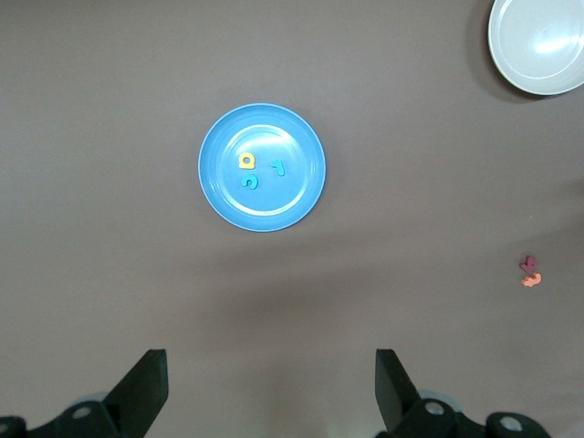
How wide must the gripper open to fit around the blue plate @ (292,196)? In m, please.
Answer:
Roughly 0.198 metres
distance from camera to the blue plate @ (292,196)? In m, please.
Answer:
Roughly 0.572 metres
